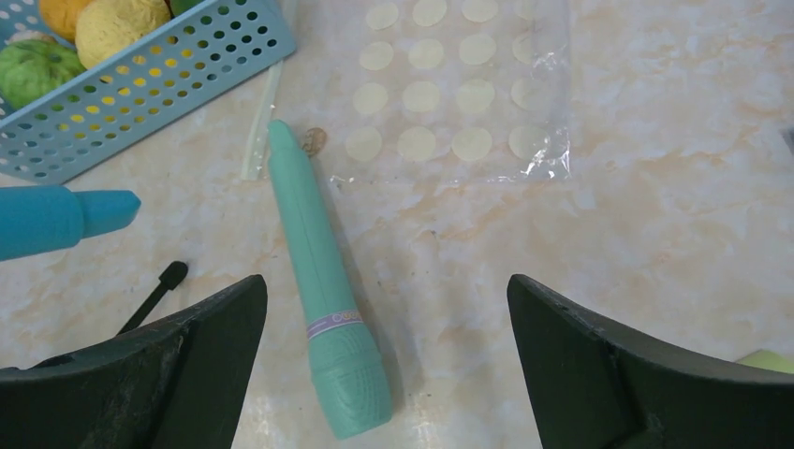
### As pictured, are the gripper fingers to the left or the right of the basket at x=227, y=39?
right

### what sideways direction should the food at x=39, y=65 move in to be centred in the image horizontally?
right

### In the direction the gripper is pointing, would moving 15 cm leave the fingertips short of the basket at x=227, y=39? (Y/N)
Y

